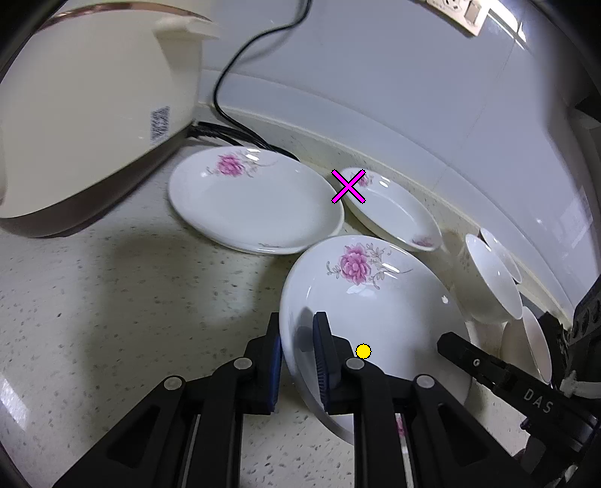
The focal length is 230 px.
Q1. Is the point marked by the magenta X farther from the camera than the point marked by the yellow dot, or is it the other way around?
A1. The point marked by the magenta X

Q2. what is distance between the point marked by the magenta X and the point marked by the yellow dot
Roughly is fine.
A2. 20 cm

